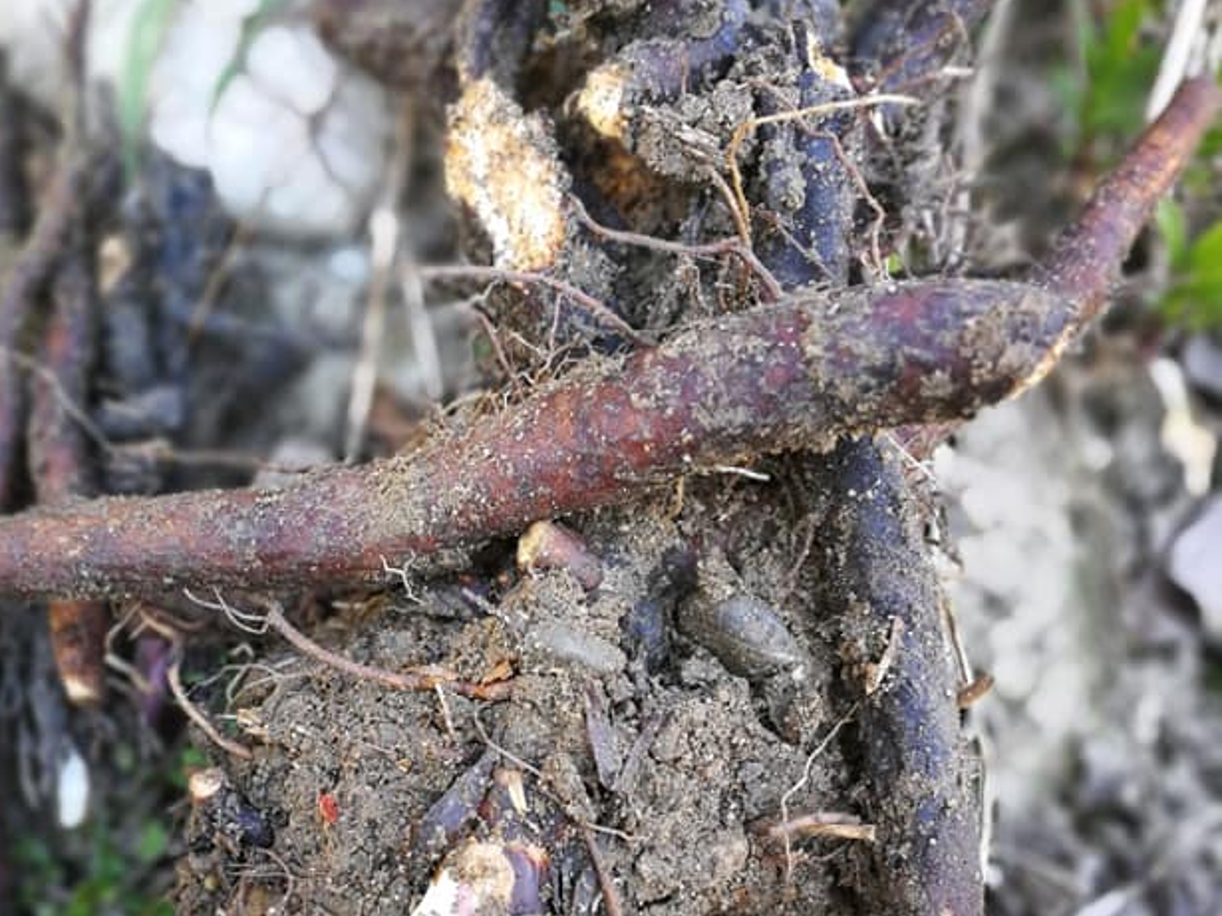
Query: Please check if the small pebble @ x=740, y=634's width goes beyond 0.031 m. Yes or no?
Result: no
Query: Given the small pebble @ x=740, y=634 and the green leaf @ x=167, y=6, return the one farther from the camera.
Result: green leaf
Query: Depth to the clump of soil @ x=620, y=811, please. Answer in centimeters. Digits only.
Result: 27.7
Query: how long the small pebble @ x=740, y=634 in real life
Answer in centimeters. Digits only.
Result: 2.3
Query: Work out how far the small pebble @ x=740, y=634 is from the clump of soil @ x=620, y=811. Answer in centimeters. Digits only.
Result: 3.7
